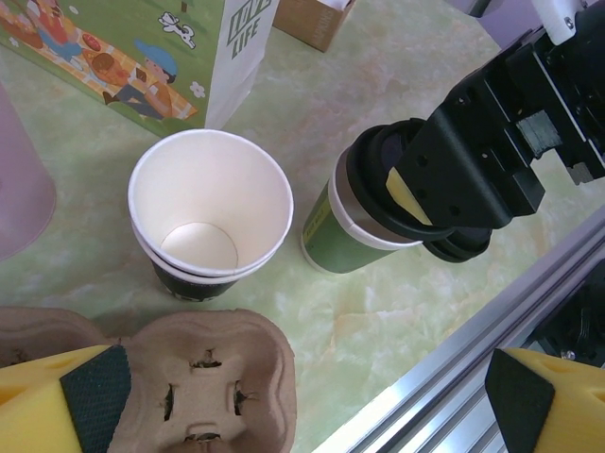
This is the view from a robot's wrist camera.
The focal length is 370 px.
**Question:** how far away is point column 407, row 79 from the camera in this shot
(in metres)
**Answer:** Roughly 0.512 m.

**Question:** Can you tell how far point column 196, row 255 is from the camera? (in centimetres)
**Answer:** Roughly 29.3 cm.

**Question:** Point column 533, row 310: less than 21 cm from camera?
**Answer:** No.

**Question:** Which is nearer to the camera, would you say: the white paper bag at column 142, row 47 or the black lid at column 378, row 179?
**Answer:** The black lid.

